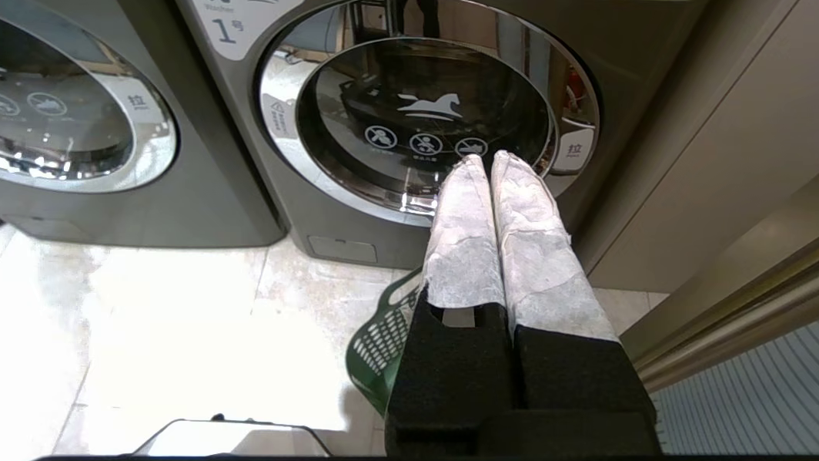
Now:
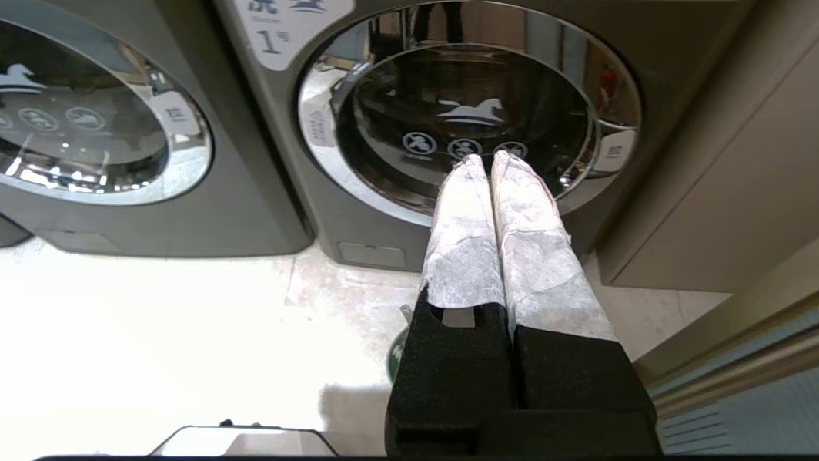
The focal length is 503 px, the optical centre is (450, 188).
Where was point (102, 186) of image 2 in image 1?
[66, 172]
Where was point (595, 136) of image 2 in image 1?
[555, 134]
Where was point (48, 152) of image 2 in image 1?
[8, 135]
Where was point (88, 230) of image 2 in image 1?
[57, 217]
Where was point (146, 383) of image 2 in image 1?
[111, 372]
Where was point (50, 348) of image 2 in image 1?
[16, 334]
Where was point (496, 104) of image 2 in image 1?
[455, 99]
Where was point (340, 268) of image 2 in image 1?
[312, 262]
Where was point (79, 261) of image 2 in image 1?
[50, 249]
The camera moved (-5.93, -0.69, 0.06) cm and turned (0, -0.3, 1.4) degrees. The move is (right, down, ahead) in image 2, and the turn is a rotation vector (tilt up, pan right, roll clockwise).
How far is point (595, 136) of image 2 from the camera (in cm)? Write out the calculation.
In image 1: (555, 134)
Lens distortion: small
With the camera's turn undone = (555, 134) rotated by (0, 0.3, -1.4) degrees = (556, 131)
Parallax in x = 556 − 595 = -39 px
Pixels from centre = 556 − 450 = 106 px
Depth = (focal length × move right − pixels from centre × move ahead) / parallax = (503 × (-5.93) − 106 × 0.06) / (-39) = (-2982.79 − 6.36) / (-39) = -2989.15 / (-39) = 76.6 cm
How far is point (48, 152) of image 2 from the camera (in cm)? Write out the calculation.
In image 1: (8, 135)
Lens distortion: too large to triangulate
Depth by eye ≈ 88.9 cm
